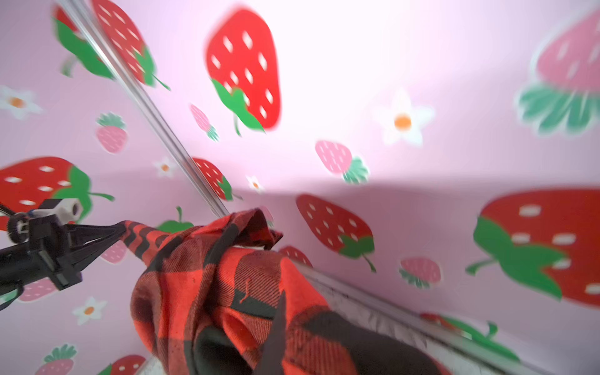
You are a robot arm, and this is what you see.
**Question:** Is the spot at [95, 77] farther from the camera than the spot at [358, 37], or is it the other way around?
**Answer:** spot at [95, 77]

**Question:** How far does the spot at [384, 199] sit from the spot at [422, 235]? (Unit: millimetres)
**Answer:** 79

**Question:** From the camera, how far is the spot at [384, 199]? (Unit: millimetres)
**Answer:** 329

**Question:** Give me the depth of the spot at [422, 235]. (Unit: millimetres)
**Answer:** 328

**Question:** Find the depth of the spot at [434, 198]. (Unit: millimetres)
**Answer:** 281

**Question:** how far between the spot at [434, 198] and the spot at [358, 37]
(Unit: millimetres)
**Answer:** 211

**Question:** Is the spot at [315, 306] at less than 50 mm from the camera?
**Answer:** Nope.

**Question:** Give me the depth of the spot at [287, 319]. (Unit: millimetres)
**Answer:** 74

